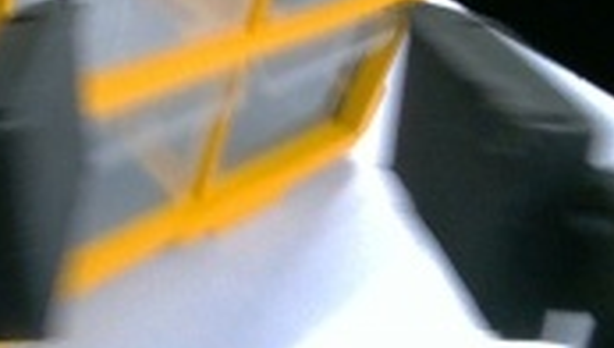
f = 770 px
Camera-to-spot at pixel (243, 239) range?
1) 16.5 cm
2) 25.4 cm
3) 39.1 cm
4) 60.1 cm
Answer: 3)
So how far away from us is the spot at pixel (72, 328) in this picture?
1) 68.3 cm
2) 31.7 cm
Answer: 2)
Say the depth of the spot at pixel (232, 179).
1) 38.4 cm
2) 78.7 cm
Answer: 1)
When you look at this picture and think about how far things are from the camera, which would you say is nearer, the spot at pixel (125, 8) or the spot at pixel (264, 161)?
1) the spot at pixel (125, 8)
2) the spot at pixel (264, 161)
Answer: 1)
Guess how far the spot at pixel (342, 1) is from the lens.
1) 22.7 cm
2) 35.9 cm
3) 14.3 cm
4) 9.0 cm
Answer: 2)
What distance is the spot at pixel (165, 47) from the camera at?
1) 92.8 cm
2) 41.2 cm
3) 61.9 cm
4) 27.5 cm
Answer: 4)
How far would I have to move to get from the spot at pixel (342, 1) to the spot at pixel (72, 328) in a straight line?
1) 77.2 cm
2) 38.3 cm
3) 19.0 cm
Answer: 3)
